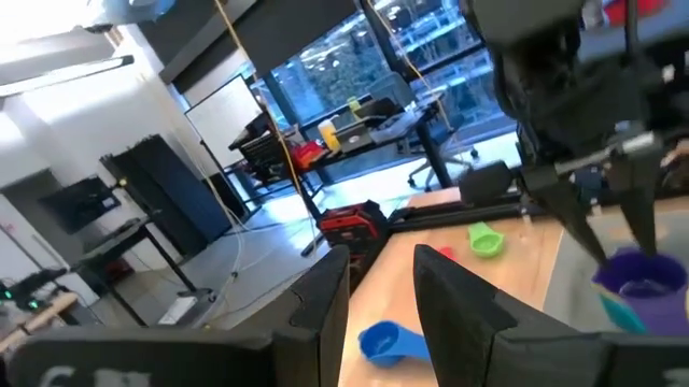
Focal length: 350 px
Looking through the camera, point [298, 26] is about 11.4 feet away.
The image puts the green measuring cup at [486, 241] at a depth of 2.0 feet.
The camera is separated from point [553, 65] by 0.8 feet.
Relative to the camera, point [205, 243] sits at a depth of 15.1 feet.
In camera coordinates, point [78, 52] has a depth of 11.9 feet.
The distance between the camera and point [413, 84] comes out to 11.0 feet.
The camera sees point [113, 296] at a depth of 10.2 feet.
